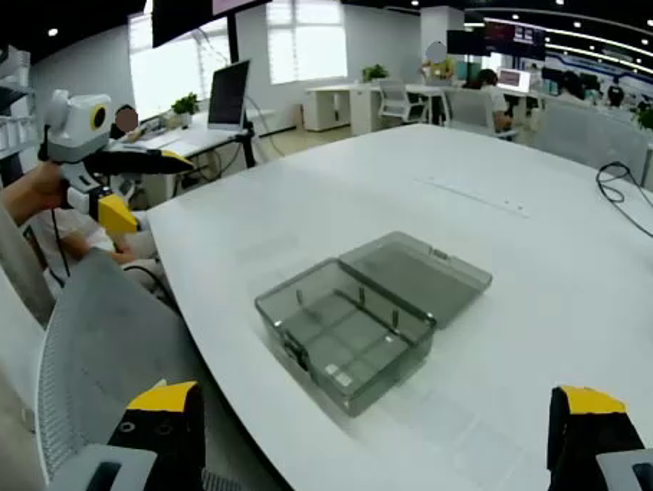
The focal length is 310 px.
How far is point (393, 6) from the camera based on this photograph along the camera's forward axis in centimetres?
475.7

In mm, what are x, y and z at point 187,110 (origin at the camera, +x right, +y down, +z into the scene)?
(-1571, -1456, 2855)

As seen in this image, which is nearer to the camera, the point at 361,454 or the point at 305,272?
the point at 361,454

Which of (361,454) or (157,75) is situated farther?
(157,75)

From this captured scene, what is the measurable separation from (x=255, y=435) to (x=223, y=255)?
12.98 inches

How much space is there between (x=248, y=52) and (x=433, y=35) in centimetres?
352.3

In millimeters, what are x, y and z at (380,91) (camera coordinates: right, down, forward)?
(630, -2001, 3536)

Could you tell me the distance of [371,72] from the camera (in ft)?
13.030

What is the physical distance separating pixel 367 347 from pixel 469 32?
13.187 ft

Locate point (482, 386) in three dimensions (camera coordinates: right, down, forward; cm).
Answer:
(14.5, 13.7, 24.1)

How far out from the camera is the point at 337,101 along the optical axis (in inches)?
183.81

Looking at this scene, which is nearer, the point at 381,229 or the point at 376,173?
the point at 381,229

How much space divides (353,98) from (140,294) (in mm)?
4205

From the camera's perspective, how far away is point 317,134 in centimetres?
464.0

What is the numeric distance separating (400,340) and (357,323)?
2.19 inches

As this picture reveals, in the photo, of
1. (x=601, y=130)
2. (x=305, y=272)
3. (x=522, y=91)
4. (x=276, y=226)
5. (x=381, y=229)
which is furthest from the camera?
(x=522, y=91)

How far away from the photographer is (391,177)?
713 mm

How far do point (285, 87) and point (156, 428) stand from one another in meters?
5.463

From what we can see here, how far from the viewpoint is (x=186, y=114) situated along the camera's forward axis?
276.9 cm

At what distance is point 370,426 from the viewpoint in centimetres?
23.3

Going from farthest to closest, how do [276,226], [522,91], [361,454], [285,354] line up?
[522,91] > [276,226] > [285,354] > [361,454]

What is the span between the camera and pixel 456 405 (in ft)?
0.762

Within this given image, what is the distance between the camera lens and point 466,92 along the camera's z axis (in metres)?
1.780
